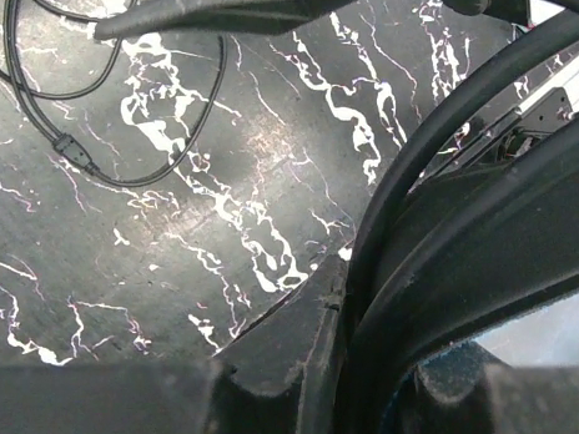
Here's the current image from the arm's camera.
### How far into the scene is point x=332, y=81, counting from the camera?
0.482 metres

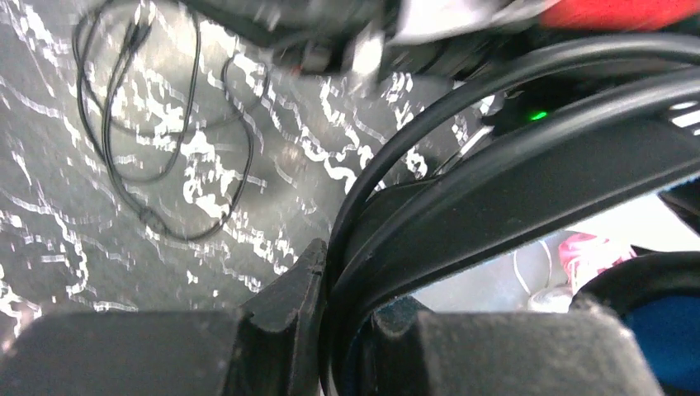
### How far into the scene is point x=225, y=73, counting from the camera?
0.383 metres

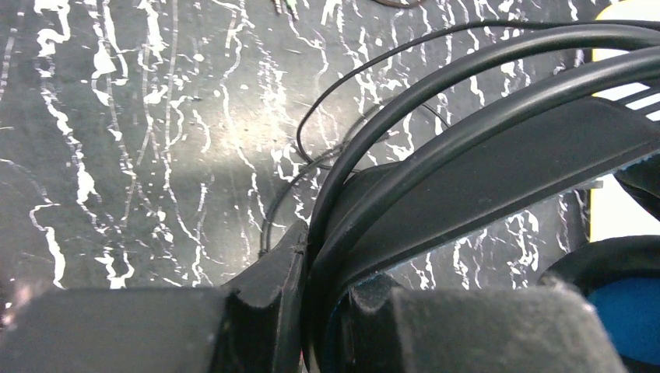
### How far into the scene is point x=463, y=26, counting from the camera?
0.390 metres

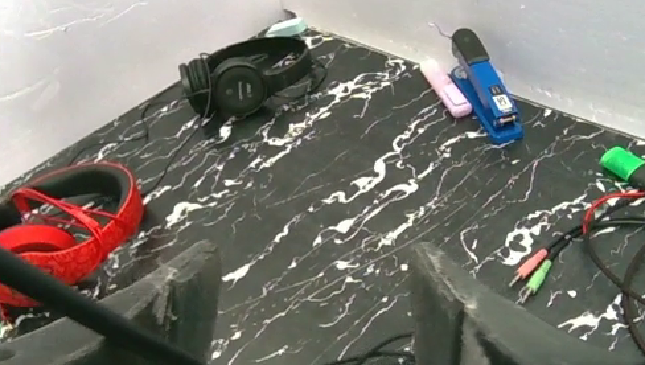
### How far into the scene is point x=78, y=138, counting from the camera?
0.810 metres

